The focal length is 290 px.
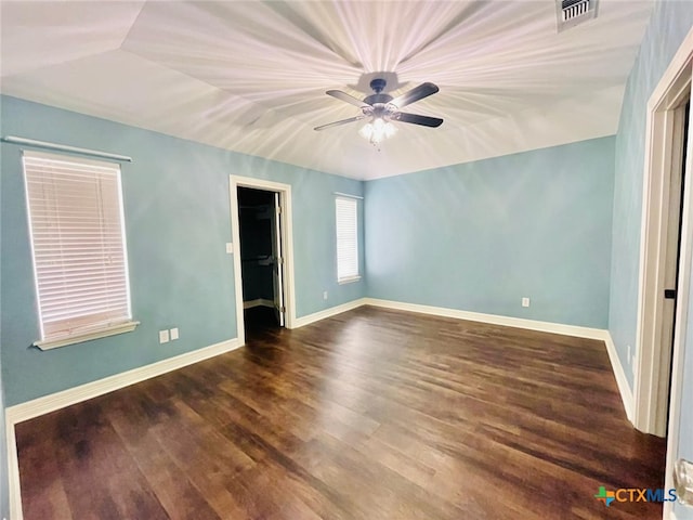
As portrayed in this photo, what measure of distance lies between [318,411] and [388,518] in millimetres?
967

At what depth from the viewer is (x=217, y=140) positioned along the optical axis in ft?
10.5

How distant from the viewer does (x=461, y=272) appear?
4555mm

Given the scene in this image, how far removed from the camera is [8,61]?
1.72 m

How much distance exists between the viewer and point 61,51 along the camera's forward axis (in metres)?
1.74

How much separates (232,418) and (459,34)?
120 inches

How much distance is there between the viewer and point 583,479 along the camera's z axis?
5.09 ft

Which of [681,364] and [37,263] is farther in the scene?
[37,263]

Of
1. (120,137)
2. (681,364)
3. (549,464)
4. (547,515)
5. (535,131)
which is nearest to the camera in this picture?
(681,364)

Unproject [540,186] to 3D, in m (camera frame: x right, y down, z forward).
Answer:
(2.58, -0.97, 3.82)

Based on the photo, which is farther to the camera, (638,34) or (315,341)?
(315,341)

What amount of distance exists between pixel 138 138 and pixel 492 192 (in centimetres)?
436

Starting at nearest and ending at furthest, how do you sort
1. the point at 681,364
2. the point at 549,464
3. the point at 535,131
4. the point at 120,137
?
the point at 681,364 → the point at 549,464 → the point at 120,137 → the point at 535,131

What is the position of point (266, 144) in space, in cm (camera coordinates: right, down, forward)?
(-96, -139, 347)

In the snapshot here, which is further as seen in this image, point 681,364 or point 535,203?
point 535,203

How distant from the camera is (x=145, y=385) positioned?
2725 millimetres

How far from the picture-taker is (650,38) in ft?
5.51

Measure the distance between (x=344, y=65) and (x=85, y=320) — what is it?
298cm

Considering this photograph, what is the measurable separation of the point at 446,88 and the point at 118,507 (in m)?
3.52

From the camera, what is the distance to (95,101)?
2.28 meters

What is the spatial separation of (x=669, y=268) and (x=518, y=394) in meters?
1.36

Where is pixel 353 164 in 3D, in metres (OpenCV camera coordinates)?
(0.11, -1.52, 4.58)

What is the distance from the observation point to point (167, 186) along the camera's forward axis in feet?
9.73
